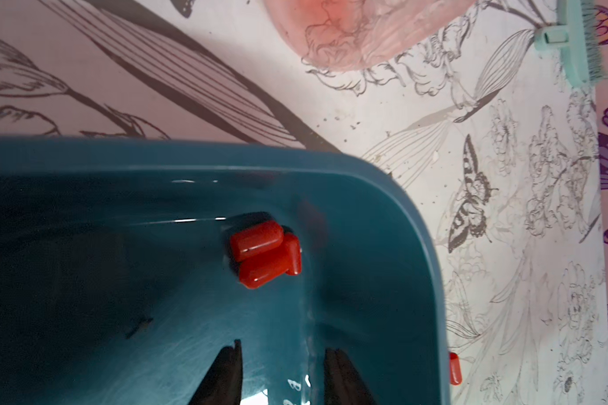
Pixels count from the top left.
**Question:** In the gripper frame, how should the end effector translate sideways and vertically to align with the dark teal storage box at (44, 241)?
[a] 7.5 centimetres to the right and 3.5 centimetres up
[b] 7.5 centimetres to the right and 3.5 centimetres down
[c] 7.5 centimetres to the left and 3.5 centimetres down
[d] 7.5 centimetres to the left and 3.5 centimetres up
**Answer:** d

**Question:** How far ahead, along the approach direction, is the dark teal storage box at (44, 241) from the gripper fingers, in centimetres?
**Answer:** 1.5 centimetres

